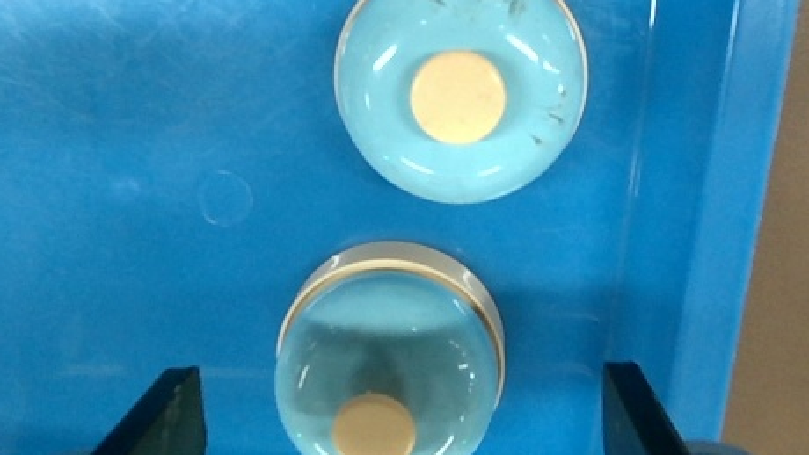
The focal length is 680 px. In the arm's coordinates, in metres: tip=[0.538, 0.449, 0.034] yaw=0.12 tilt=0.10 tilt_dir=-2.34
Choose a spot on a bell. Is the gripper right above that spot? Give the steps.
Bell: pixel (391, 385)
Going straight down, the gripper lands at: (402, 376)
Gap right in the picture ~ -0.002 m
Gap up in the picture ~ -0.001 m
Picture right, in the arm's axes = (cos(yaw), sin(yaw)) = (cos(0.12), sin(0.12)) = (0.993, 0.120)
Picture up, in the arm's axes = (-sin(yaw), cos(yaw)) = (-0.120, 0.993)
Move = gap right * picture right + gap up * picture up = -0.002 * (0.993, 0.120) + (-0.001) * (-0.120, 0.993) = (-0.002, -0.001) m
Goal = tip + move = (0.538, 0.449) + (-0.002, -0.001) = (0.536, 0.448) m
Distance to move = sqrt((-0.002)**2 + (-0.001)**2) = 0.002 m
Lined up (within 0.02 m)? 0.002 < 0.02, so yes
